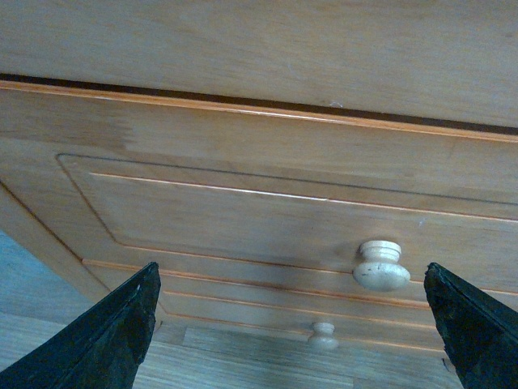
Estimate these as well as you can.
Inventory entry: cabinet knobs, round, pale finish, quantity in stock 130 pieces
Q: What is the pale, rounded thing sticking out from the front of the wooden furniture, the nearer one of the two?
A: It is a knob for pulling the furniture open.
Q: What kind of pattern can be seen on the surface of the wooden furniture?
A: Wood grain
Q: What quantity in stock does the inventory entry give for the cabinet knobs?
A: The entry gives 130 pieces in stock.
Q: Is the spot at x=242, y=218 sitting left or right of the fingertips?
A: left
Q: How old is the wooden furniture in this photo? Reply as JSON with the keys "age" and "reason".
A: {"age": null, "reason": "The photo can't show how old the furniture is."}
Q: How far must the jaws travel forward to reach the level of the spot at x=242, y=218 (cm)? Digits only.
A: 4.8
